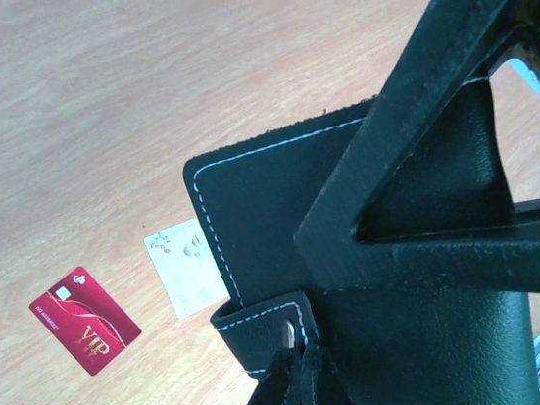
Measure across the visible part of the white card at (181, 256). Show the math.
Real span ≈ 8.6 cm
Edges: (169, 227), (204, 308)
Span in pixels = sqrt((204 - 169)^2 + (308 - 227)^2) = 88 px
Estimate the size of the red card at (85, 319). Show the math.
Real span ≈ 8.5 cm
Edges: (54, 285), (117, 354)
Span in pixels = sqrt((117 - 54)^2 + (354 - 285)^2) = 93 px
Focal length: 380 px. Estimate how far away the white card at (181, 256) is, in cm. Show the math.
Distance = focal length * real span / span in pixels = 380 * 8.6 / 88 = 37.1 cm
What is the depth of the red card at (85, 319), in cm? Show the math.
Distance = focal length * real span / span in pixels = 380 * 8.5 / 93 = 34.7 cm
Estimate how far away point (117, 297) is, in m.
0.35
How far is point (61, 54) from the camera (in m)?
0.40
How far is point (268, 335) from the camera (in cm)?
9.8
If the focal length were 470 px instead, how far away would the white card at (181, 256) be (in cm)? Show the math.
Distance = focal length * real span / span in pixels = 470 * 8.6 / 88 = 45.9 cm
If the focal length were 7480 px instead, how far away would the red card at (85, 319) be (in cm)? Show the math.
Distance = focal length * real span / span in pixels = 7480 * 8.5 / 93 = 683.7 cm
